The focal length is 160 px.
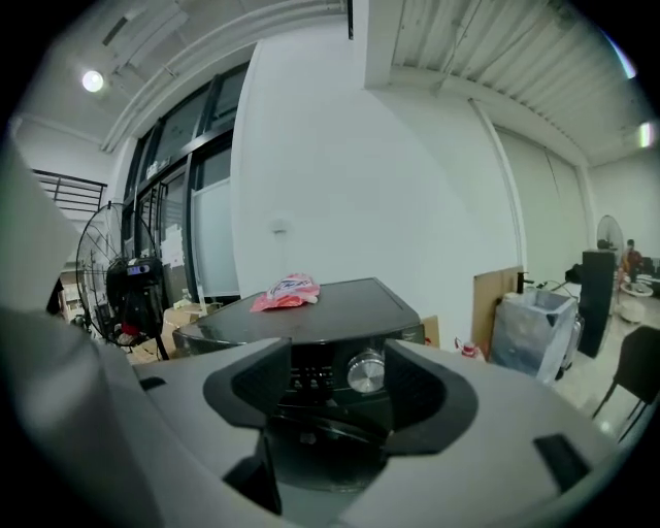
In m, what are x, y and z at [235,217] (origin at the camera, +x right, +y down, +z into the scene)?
(-0.716, -0.344, 1.016)

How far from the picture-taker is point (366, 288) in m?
0.529

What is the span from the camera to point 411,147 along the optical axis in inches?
35.09

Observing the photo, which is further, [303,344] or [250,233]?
[250,233]

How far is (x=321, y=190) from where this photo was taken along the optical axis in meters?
0.966

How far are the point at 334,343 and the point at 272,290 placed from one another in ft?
1.222

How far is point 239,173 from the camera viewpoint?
3.274 ft

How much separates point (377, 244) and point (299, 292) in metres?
0.656

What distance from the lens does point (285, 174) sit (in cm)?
97.8

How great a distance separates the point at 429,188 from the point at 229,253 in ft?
5.978

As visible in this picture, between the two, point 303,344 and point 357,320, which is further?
point 357,320

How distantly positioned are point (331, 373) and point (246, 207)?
116.7 centimetres

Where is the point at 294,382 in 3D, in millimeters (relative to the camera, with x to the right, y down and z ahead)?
(-65, 201, 223)

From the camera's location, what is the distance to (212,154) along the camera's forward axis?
1442mm

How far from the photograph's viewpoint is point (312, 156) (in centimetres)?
95.3

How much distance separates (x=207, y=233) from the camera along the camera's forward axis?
1423 millimetres

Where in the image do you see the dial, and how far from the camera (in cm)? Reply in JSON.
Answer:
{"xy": [365, 371], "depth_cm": 19.8}

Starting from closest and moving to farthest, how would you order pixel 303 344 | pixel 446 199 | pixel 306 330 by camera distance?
pixel 303 344 < pixel 306 330 < pixel 446 199
